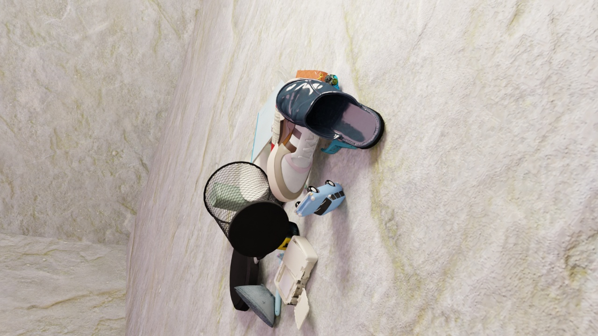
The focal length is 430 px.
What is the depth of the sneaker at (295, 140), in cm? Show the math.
Edge pixels: (278, 92), (287, 201)
Physical size across the line of sight ≈ 25.2 cm
Size in pixels = √((287 - 278)² + (201 - 92)²) = 109 px
Depth = focal length · physical size / size in pixels = 430 · 25.2 / 109 = 99.4 cm
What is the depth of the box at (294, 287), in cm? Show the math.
Edge pixels: (310, 244), (297, 327)
Physical size across the line of sight ≈ 19.1 cm
Size in pixels = √((310 - 297)² + (327 - 244)²) = 84 px
Depth = focal length · physical size / size in pixels = 430 · 19.1 / 84 = 97.8 cm
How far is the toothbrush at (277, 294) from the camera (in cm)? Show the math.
Edge pixels: (280, 252), (277, 316)
Physical size across the line of sight ≈ 16.0 cm
Size in pixels = √((280 - 277)² + (316 - 252)²) = 64 px
Depth = focal length · physical size / size in pixels = 430 · 16.0 / 64 = 107.5 cm
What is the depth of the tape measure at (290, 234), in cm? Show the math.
Edge pixels: (295, 223), (283, 250)
Physical size across the line of sight ≈ 7.4 cm
Size in pixels = √((295 - 283)² + (250 - 223)²) = 30 px
Depth = focal length · physical size / size in pixels = 430 · 7.4 / 30 = 106.1 cm
